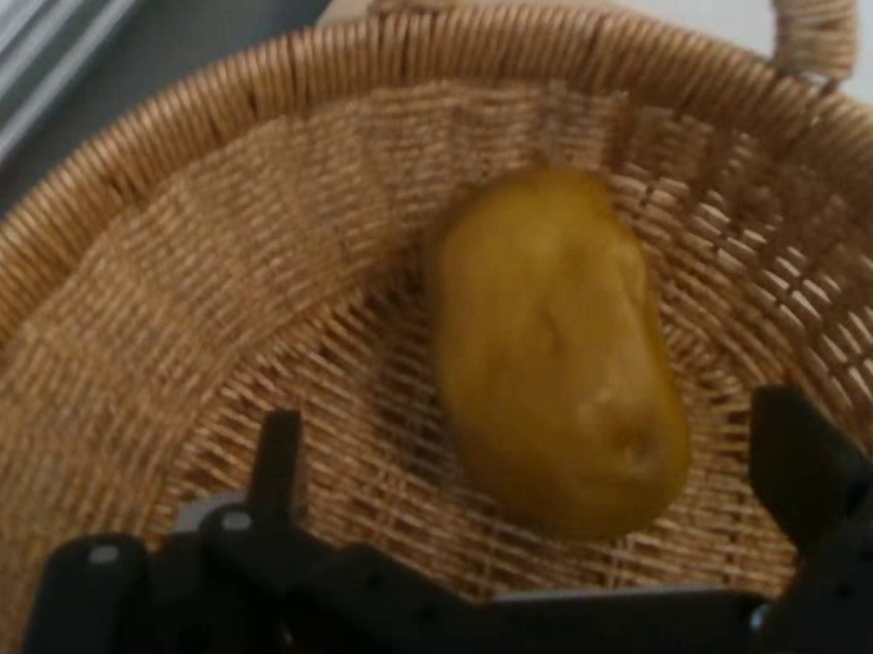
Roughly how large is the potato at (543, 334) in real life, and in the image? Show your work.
True size ≈ 9.2 cm
Edges: (503, 179), (598, 541)
Apparent size = √((598 - 503)² + (541 - 179)²) = 374 px
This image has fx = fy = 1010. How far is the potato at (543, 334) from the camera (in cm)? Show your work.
Depth = focal length · true size / apparent size = 1010 · 9.2 / 374 = 24.8 cm
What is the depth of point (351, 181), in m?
0.279
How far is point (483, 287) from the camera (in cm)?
24.7
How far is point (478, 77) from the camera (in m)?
0.264
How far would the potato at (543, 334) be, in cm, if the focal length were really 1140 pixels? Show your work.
Depth = focal length · true size / apparent size = 1140 · 9.2 / 374 = 28.0 cm
